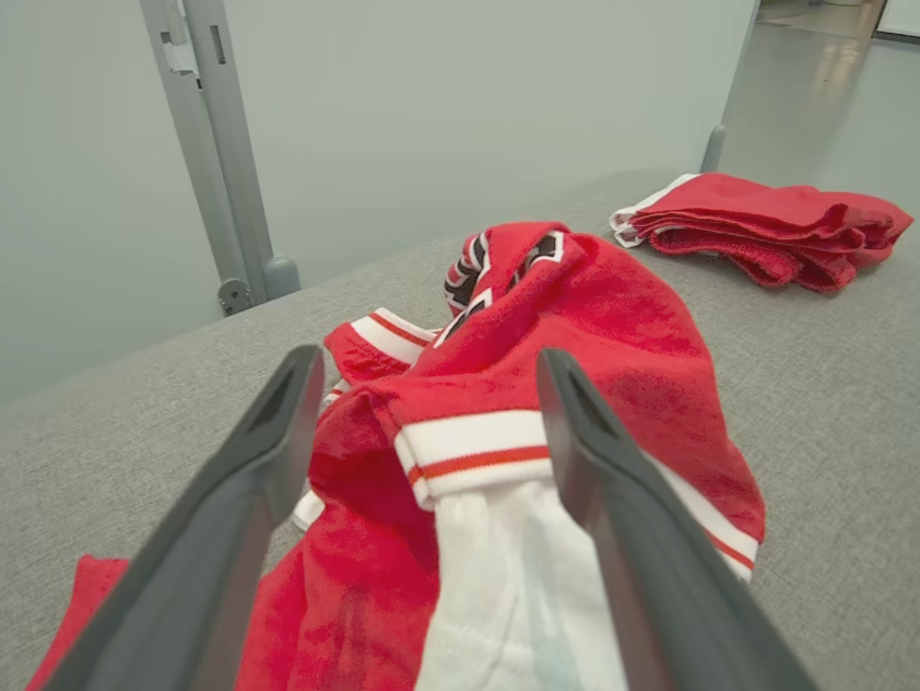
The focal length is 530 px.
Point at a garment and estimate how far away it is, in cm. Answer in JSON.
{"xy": [798, 233], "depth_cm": 32.5}
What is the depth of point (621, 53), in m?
0.85
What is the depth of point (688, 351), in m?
0.17
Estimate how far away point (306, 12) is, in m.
0.56
